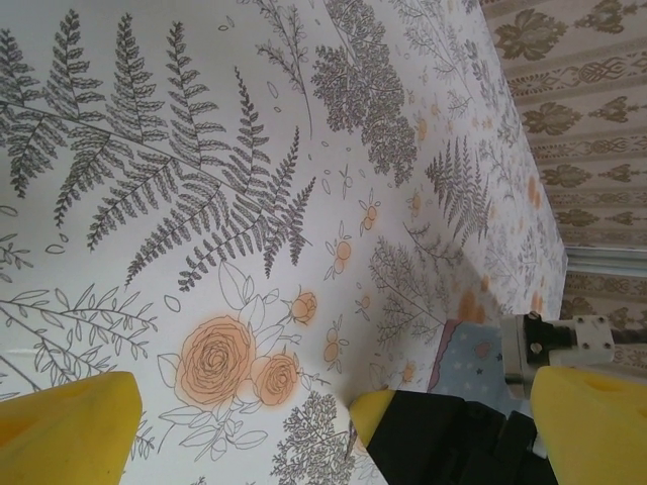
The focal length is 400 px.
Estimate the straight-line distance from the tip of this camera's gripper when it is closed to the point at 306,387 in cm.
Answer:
13.7

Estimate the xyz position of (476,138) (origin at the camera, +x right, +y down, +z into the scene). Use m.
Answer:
(0.150, -0.104, 0.392)

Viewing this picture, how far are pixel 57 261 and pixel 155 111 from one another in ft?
0.209

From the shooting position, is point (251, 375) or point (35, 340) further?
point (251, 375)

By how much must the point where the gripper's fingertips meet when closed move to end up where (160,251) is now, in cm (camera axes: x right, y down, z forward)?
(-6.7, -3.1, 5.9)

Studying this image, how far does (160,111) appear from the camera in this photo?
0.149 m

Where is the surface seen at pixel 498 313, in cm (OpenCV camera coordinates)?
(21.0, 8.6, 47.9)

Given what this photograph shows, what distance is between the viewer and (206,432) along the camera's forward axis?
6.82 inches

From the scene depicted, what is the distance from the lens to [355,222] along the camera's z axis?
0.247m

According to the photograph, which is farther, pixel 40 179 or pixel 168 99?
pixel 168 99

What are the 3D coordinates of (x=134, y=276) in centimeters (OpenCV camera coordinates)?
(-7.2, 1.2, 14.6)

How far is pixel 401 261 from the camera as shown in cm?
29.4

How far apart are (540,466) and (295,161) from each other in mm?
180

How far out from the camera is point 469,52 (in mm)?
367

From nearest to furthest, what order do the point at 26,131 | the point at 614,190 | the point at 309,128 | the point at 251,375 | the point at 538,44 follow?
the point at 26,131
the point at 251,375
the point at 309,128
the point at 538,44
the point at 614,190

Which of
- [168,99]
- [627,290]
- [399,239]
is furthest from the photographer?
[627,290]

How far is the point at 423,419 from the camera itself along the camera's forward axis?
0.207 m

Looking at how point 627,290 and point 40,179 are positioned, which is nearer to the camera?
point 40,179

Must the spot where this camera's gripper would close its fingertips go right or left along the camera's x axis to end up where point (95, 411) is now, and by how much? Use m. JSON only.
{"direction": "left", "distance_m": 0.049}

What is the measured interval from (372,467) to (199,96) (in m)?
0.264

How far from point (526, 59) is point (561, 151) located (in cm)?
18.6

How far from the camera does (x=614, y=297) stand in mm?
781

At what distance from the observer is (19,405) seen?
74 millimetres

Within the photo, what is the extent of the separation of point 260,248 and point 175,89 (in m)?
0.078

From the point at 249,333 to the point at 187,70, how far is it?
4.66 inches

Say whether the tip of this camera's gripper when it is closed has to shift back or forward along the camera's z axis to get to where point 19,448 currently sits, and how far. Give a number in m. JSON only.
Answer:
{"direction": "back", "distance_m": 0.032}

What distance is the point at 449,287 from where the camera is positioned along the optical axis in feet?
1.184
